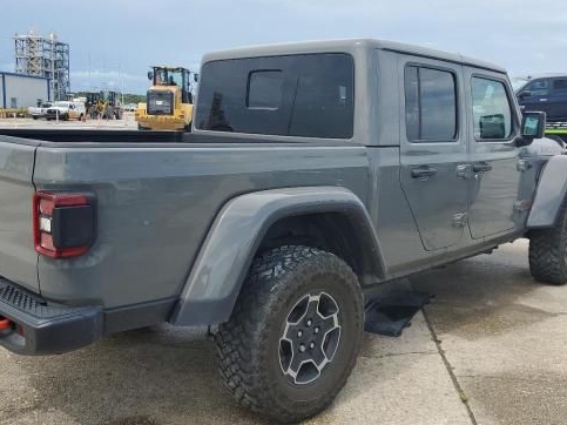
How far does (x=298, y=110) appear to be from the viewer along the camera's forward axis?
3.71m

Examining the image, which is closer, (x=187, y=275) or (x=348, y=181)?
(x=187, y=275)

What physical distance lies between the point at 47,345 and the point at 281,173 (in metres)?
1.29

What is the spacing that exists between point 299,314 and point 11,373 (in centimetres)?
178

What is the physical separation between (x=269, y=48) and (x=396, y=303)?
7.33 feet

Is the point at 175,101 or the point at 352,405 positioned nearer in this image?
the point at 352,405

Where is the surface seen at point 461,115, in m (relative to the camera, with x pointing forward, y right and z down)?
(4.16, 1.18, -0.64)

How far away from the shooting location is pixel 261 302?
2.75m

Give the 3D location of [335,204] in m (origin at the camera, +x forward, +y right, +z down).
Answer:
(3.02, 0.25, -0.04)

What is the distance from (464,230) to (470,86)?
99 cm

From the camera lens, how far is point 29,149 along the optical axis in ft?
7.54

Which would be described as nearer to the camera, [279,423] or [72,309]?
[72,309]

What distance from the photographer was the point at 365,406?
3.23 m

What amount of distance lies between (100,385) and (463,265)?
4241 millimetres

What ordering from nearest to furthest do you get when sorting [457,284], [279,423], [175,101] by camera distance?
1. [279,423]
2. [457,284]
3. [175,101]

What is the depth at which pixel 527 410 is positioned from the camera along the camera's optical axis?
10.7 ft

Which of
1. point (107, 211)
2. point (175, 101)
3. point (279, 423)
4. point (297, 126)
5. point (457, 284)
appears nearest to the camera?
point (107, 211)

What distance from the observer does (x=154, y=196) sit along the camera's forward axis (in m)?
2.43

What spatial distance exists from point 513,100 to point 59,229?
3.91 meters

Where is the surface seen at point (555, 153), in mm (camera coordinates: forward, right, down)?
(5627, 2438, -531)

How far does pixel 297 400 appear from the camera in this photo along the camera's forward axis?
2936 mm

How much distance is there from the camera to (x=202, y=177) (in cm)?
258

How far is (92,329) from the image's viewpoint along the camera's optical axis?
2.33m
